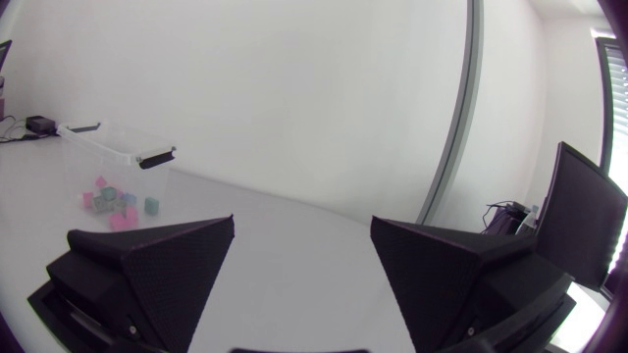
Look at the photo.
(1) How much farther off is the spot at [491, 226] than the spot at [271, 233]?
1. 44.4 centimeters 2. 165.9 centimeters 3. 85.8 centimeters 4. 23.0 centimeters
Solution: 4. 23.0 centimeters
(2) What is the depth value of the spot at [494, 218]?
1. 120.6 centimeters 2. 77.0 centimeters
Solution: 2. 77.0 centimeters
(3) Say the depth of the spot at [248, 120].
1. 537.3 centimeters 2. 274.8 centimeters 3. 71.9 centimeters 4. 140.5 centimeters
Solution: 3. 71.9 centimeters
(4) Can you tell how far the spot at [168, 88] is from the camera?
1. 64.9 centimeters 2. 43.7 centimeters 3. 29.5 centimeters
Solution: 1. 64.9 centimeters
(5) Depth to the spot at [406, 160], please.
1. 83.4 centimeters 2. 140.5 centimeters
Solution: 1. 83.4 centimeters
